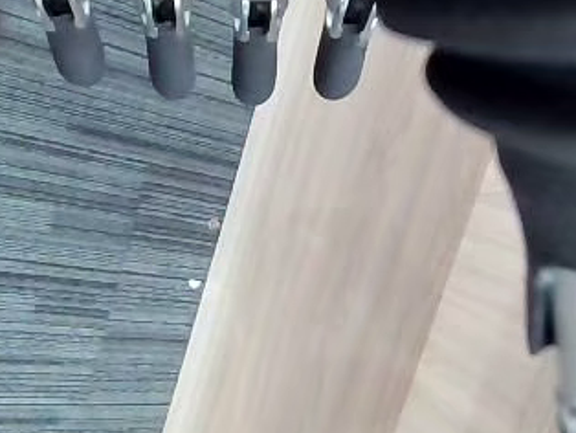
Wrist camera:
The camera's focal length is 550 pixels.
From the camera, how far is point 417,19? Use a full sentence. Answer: Point 417,19 is at a depth of 2.3 inches.
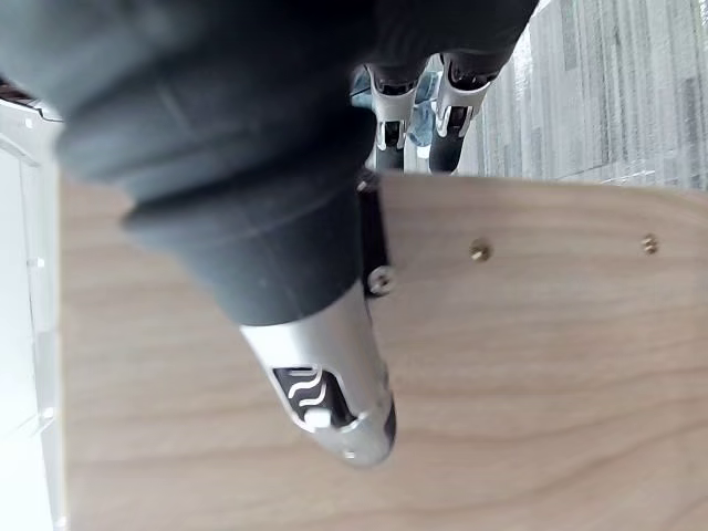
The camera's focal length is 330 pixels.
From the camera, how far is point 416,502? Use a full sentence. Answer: Point 416,502 is at a depth of 4.1 inches.
